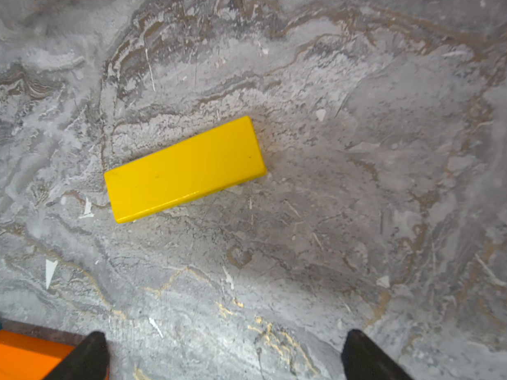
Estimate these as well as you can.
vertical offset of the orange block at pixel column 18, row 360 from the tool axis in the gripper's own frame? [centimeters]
Down by 8.2 cm
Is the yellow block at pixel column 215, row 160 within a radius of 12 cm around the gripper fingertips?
Yes
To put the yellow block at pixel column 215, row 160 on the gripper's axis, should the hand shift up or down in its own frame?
Up
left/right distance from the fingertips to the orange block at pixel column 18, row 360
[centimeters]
Left by 13.5 cm
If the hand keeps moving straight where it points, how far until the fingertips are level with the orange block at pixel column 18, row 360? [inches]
1.9 in
